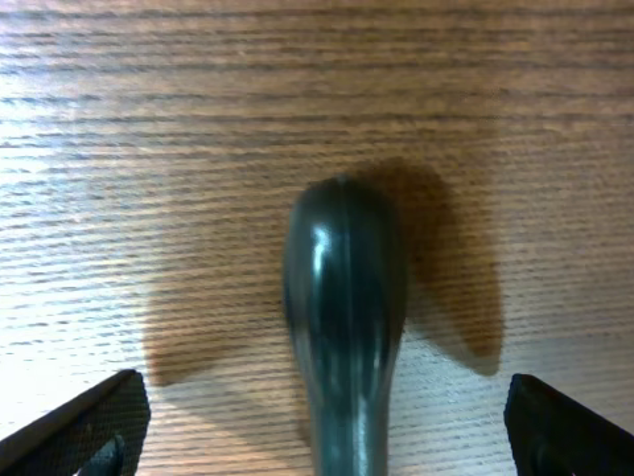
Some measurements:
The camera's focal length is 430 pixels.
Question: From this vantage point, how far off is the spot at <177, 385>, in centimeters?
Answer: 10.4 centimeters

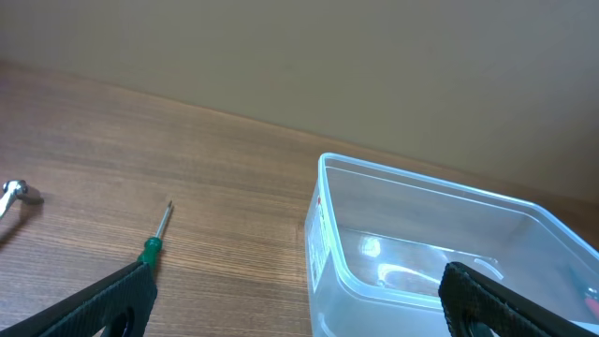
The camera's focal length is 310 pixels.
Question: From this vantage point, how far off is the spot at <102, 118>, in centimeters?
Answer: 45.4 centimeters

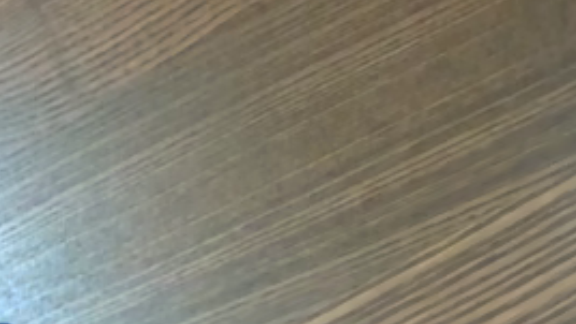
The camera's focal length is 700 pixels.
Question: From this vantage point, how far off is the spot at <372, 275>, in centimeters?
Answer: 28.0 centimeters

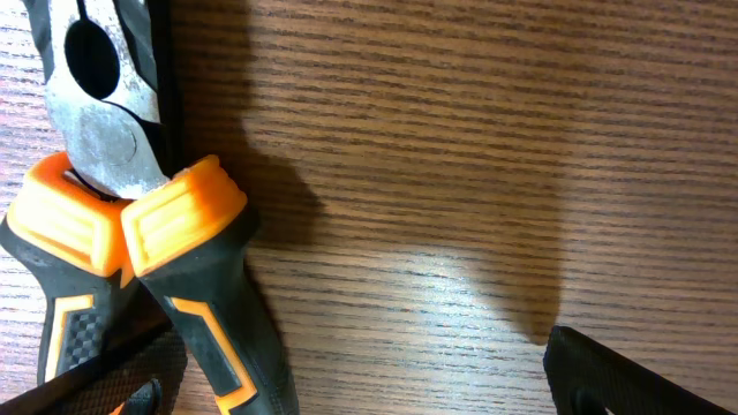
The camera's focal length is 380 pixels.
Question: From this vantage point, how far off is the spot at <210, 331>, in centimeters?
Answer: 7.3 centimeters

